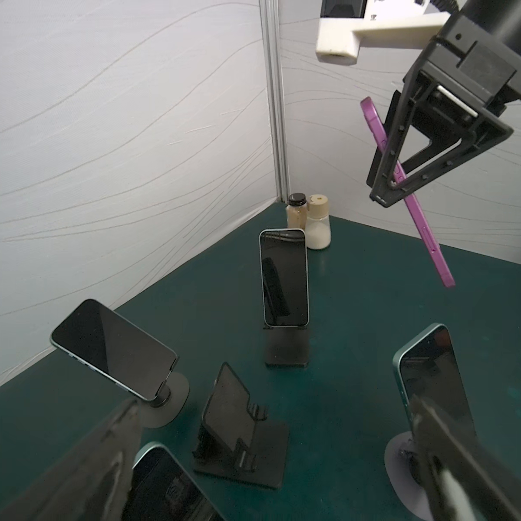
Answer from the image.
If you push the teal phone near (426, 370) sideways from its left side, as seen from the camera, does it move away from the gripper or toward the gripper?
Away from the gripper

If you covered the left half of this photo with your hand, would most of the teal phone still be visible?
Yes

